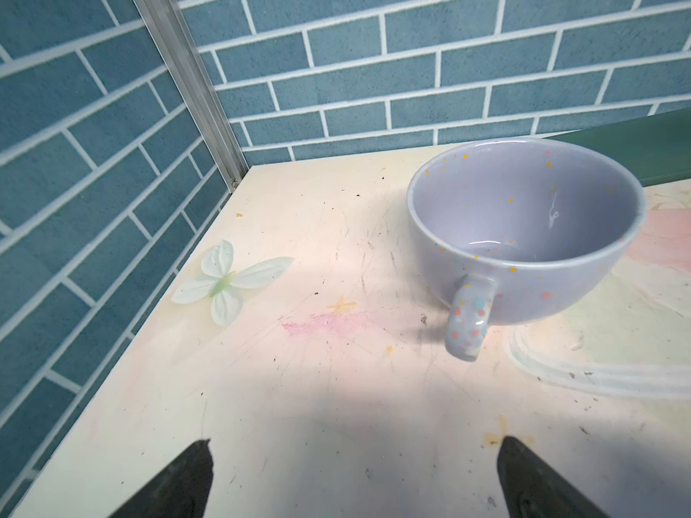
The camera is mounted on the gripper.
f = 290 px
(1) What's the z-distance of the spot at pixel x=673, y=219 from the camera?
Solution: 22.4 centimeters
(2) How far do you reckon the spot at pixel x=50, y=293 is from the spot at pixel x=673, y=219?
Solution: 51.1 centimeters
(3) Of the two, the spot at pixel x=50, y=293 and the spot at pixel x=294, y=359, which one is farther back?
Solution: the spot at pixel x=50, y=293
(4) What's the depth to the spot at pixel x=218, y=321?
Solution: 24.4 centimeters
